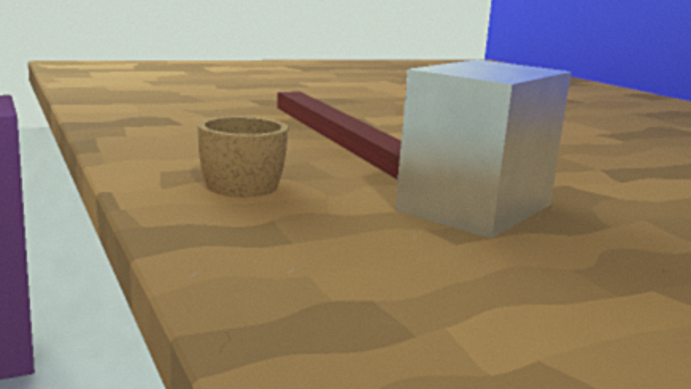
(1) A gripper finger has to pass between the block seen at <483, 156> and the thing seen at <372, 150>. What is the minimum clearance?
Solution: 1.2 centimeters
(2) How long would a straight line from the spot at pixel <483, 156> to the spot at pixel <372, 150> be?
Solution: 15.2 centimeters
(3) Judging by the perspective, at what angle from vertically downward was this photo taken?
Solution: 73°
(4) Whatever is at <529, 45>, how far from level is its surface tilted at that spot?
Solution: 90°
